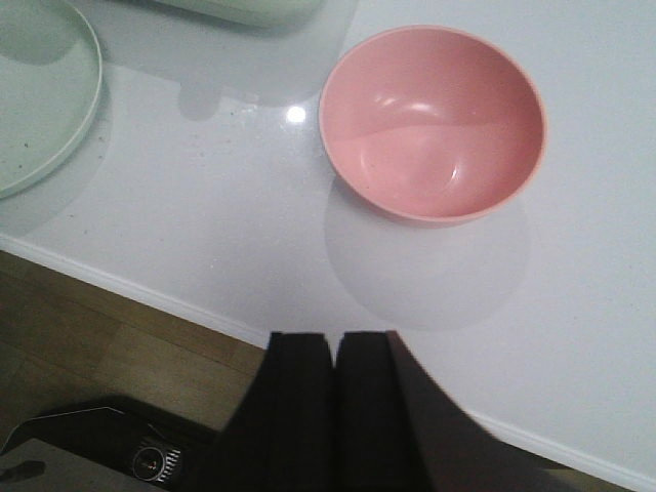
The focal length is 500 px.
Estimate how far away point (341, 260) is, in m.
0.329
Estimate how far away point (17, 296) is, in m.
1.114
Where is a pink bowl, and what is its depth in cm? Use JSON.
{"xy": [434, 127], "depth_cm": 34.7}
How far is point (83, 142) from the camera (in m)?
0.352
